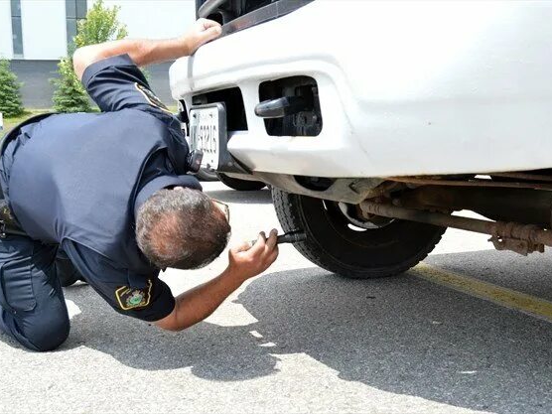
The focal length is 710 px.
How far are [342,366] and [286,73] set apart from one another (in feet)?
3.11

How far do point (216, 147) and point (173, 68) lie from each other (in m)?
0.57

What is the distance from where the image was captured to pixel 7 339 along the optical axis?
2548 mm

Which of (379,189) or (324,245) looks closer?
(379,189)

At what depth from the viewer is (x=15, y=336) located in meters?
2.44

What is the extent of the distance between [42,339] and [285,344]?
0.81m

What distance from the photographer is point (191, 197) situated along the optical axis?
189 cm

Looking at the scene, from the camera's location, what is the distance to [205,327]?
2.60m

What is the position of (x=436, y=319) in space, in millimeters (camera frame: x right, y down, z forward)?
(596, 417, 2626)

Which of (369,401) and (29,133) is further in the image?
(29,133)

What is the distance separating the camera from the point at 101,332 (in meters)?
2.59

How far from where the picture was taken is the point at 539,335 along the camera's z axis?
7.87 feet

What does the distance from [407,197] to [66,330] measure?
1.31 m

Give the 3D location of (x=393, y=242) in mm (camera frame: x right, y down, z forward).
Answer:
(527, 160, 3163)

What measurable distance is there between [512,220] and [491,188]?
0.14 metres

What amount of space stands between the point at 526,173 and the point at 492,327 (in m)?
0.77

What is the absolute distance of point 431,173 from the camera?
5.19 feet

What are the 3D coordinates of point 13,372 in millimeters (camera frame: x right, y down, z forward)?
(-815, 515, 2205)

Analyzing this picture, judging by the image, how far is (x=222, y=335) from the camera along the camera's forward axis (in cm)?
251

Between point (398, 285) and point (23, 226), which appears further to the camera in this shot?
point (398, 285)

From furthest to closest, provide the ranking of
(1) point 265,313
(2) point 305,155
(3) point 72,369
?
(1) point 265,313, (3) point 72,369, (2) point 305,155

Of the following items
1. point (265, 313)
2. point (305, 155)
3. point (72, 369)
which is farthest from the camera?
point (265, 313)

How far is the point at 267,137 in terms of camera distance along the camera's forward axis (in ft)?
6.23
